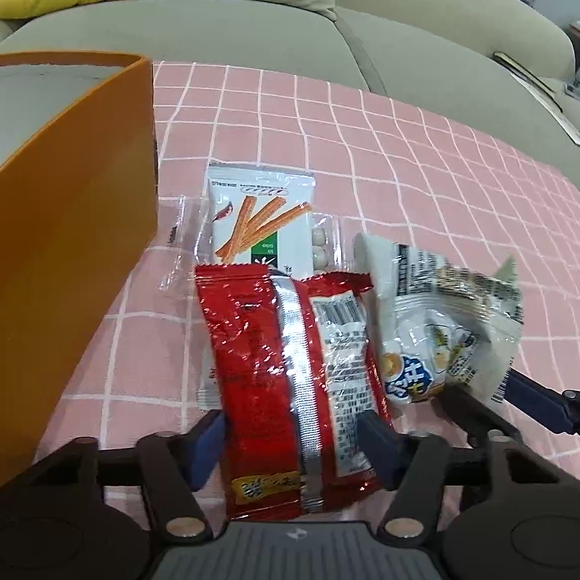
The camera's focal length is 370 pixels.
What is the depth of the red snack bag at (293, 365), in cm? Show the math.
Physical size ~ 11.2 cm
Edge pixels: (282, 275), (313, 511)
Size in pixels = sqrt((313 - 282)**2 + (511 - 275)**2) = 238 px
Distance from the camera = focal length * physical size / size in pixels = 370 * 11.2 / 238 = 17.4 cm
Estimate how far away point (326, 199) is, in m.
0.262
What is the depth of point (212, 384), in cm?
18.0
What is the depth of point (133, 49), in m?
0.345
